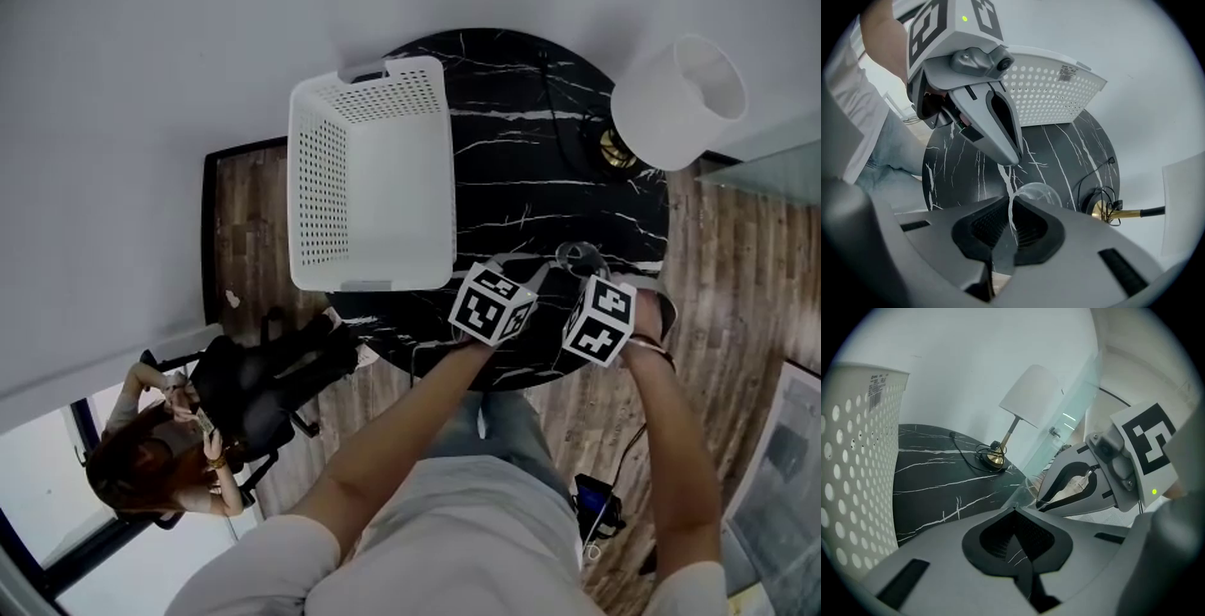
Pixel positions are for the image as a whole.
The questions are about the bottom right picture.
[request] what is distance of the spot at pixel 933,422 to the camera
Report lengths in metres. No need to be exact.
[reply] It's 0.34 m away.
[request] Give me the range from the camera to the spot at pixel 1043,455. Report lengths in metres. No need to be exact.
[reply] Close to 1.05 m.
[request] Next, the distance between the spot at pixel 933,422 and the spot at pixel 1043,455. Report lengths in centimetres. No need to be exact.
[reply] Best guess: 104 cm.
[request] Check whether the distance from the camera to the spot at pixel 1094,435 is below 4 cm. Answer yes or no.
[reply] no
